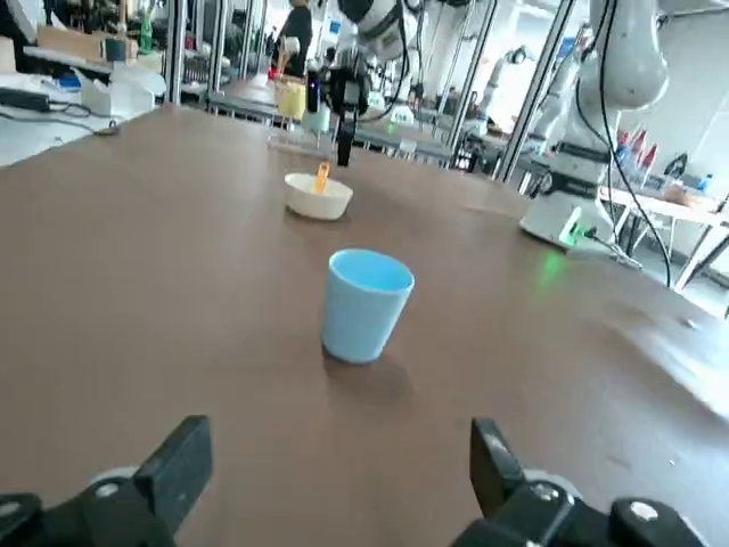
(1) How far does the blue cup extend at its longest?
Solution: About 105 millimetres
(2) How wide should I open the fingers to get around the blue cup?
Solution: About 63 millimetres
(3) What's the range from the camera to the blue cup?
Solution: About 372 millimetres
